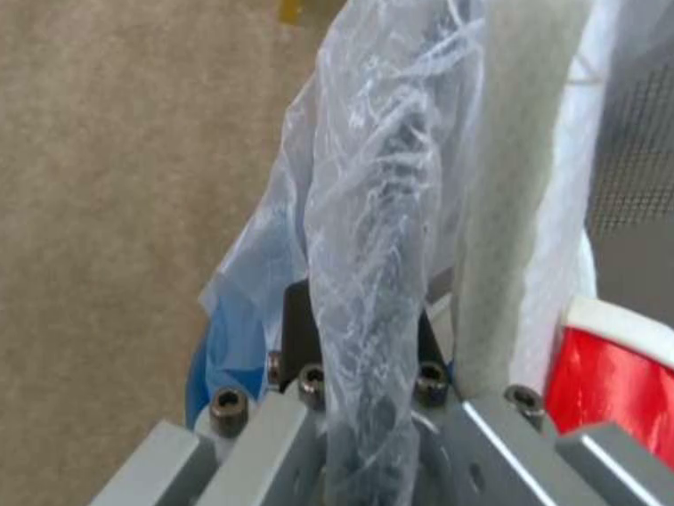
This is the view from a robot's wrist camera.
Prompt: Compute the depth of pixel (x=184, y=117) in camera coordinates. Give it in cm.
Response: 46.7

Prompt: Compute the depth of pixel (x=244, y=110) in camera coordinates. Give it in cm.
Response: 49.1

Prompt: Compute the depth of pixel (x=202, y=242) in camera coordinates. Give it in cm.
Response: 42.0

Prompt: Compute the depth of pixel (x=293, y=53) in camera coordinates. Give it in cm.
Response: 53.6

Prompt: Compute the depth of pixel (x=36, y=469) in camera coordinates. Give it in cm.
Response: 31.4

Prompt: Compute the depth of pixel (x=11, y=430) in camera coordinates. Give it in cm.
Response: 31.8

